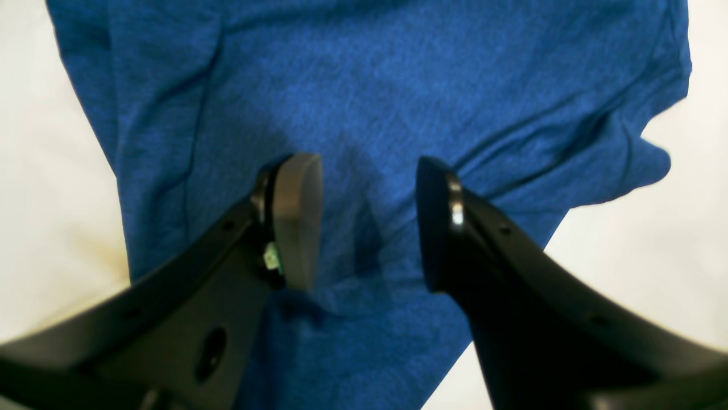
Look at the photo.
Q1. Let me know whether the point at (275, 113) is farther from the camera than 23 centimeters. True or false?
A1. False

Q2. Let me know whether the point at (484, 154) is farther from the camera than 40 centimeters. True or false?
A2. False

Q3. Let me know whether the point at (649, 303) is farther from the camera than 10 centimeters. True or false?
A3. True

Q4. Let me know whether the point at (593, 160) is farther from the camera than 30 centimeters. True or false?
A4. False

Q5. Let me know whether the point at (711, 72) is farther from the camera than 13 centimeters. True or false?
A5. True

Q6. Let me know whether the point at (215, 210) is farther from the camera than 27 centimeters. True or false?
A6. False

